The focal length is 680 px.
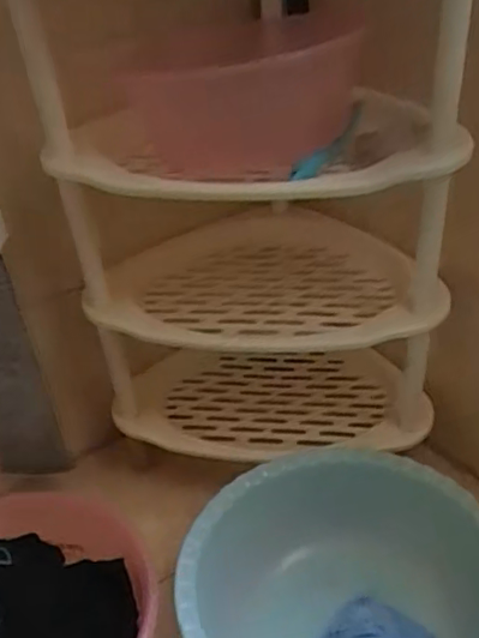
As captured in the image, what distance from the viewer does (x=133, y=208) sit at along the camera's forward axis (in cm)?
100.6

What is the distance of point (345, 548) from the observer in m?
0.83

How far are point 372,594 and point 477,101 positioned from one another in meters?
0.57

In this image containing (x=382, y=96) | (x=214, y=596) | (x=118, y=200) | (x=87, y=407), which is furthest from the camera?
(x=87, y=407)

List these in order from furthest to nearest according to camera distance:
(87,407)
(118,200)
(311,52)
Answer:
1. (87,407)
2. (118,200)
3. (311,52)

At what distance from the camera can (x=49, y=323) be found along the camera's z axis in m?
1.02

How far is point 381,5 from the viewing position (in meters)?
0.71

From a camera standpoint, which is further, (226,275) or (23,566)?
(226,275)

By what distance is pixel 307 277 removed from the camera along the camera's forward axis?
966 millimetres

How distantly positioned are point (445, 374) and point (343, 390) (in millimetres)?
168

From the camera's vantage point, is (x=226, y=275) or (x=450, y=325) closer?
(x=450, y=325)

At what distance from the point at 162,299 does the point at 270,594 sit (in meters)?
0.41

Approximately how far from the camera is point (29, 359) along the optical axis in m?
0.88

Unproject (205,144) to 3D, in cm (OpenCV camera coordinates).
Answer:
(-4.1, -21.6, 87.8)

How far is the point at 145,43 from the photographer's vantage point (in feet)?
2.50

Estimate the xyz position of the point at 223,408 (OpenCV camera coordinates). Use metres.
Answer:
(-0.024, 0.140, 1.042)

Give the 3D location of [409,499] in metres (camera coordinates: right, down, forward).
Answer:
(0.213, 0.225, 0.816)

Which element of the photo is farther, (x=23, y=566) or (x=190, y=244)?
(x=190, y=244)

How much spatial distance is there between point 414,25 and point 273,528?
61.4cm

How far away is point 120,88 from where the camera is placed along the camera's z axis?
2.553 feet

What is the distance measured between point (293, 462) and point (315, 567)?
0.14 metres

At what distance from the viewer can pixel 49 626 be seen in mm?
717

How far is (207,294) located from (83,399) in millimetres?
334
